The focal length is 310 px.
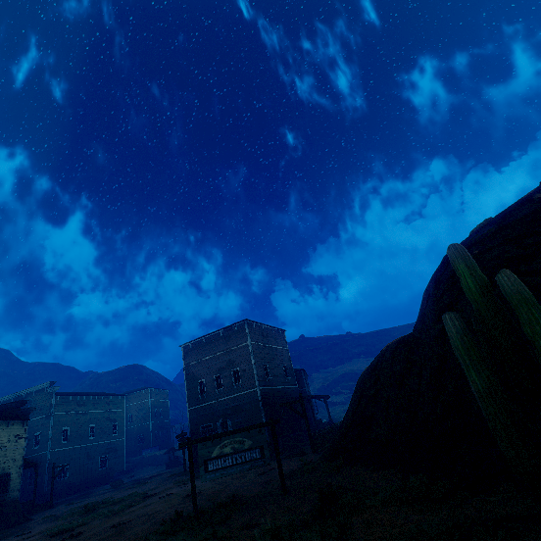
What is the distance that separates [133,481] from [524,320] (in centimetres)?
4001

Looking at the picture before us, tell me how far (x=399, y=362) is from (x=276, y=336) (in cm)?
2395

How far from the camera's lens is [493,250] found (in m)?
9.24

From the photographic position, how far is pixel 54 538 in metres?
12.7

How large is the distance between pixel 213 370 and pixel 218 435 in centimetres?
1959

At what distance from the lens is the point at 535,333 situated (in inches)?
172

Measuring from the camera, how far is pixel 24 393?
40.9m

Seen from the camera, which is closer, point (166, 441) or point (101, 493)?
point (101, 493)

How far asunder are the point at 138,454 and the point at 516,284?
68.5 m

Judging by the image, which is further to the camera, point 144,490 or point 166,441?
point 166,441

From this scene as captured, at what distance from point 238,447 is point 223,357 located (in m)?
19.3

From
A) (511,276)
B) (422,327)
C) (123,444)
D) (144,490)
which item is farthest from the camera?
(123,444)

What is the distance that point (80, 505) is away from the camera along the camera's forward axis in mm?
23795

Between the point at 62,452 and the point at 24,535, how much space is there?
27900mm

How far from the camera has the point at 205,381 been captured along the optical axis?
2992 centimetres

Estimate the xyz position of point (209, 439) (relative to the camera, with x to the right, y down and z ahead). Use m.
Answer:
(-2.11, 5.79, 10.90)

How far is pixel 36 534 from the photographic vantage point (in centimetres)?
1463

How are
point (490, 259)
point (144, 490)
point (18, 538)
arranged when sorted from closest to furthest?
point (490, 259), point (18, 538), point (144, 490)

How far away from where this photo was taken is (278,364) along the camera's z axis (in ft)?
105

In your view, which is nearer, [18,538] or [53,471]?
[18,538]

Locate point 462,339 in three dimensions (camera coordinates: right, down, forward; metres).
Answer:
(3.03, 1.10, 5.02)

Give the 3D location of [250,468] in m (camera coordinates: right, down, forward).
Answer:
(-0.67, 6.57, 10.56)

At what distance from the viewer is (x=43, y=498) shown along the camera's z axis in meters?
35.0
